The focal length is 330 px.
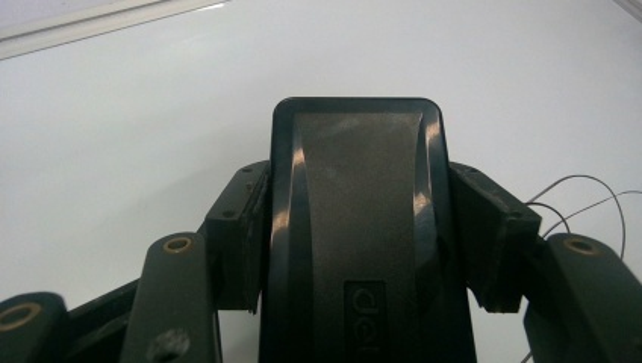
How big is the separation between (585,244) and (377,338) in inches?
1.85

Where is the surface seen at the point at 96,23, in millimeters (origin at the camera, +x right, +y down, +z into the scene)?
(-111, -78, 161)

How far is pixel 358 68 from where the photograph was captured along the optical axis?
0.616 ft

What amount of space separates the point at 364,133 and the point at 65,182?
12.5 cm

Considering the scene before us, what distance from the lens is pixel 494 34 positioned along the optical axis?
226 millimetres

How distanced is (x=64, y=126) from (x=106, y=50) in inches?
1.74

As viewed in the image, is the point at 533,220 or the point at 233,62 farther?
the point at 233,62

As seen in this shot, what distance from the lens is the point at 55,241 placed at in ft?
0.405

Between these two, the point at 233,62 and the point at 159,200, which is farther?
the point at 233,62

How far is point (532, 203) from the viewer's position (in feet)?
0.541

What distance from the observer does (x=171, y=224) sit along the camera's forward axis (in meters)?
0.133

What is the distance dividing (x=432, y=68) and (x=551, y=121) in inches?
3.08

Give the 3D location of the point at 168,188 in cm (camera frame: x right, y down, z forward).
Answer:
(-6.5, 0.3, 13.9)

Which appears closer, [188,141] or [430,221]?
[430,221]

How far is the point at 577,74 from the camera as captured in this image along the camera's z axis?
220mm

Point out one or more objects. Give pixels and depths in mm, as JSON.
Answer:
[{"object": "scribble", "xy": [583, 197], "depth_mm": 173}, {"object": "black eraser", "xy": [356, 227], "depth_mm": 79}]

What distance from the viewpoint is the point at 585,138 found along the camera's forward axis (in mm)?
194

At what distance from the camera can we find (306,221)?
0.080 metres
